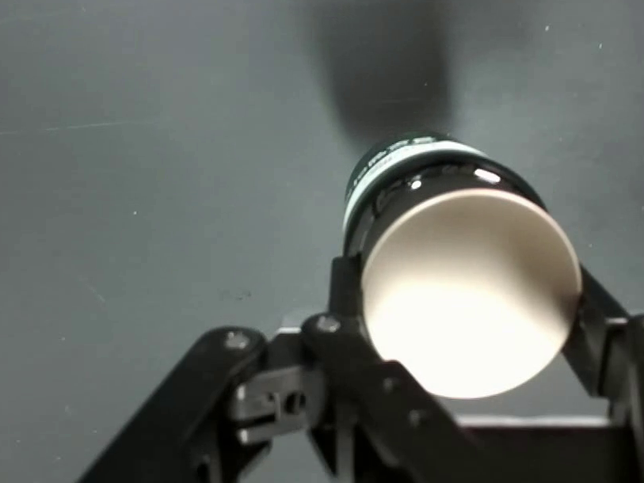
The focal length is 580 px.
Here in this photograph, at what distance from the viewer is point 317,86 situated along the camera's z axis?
30.7 cm

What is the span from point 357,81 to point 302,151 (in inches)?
1.93

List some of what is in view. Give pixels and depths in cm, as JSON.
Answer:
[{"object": "cap", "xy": [469, 264], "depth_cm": 15.2}]

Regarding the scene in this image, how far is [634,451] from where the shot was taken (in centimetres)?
8.6

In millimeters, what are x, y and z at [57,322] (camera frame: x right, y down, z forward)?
(-171, 52, 389)

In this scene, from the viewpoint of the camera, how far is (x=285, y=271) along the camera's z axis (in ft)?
1.178

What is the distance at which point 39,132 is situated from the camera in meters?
0.330

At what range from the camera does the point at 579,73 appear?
293 millimetres

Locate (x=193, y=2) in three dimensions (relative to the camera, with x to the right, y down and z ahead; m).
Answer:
(-0.064, -0.120, 0.293)

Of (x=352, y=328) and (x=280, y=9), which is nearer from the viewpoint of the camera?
(x=352, y=328)

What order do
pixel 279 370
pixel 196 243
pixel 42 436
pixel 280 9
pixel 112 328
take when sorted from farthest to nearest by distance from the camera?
pixel 42 436
pixel 112 328
pixel 196 243
pixel 280 9
pixel 279 370

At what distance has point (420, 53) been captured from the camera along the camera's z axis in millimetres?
295

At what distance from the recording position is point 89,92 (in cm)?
31.8

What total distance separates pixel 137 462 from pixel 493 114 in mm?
269

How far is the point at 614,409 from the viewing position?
12.1 cm

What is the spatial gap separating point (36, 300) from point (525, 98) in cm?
32.1

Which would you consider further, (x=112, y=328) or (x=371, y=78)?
(x=112, y=328)

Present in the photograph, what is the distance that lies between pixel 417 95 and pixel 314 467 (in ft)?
0.925
